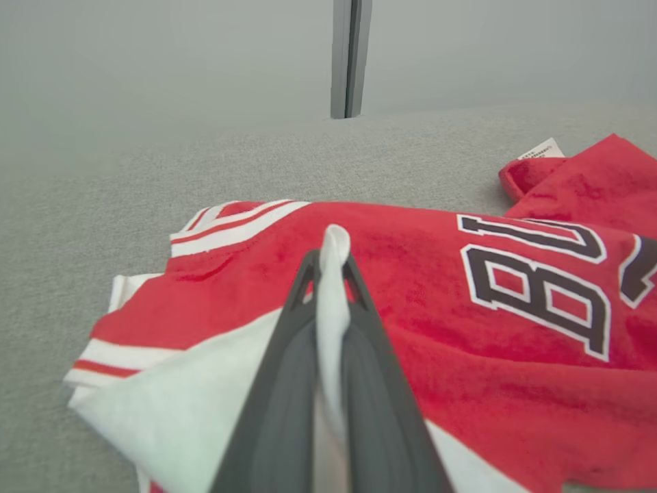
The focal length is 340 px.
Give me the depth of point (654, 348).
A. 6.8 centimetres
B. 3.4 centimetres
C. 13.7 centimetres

C

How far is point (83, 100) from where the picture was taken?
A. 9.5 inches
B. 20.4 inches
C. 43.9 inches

B

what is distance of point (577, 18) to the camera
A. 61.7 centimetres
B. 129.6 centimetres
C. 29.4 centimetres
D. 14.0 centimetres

A

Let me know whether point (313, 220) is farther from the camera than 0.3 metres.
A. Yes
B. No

B

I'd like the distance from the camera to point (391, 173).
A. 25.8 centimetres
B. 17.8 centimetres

A

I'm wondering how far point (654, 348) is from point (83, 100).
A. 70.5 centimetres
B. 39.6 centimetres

A

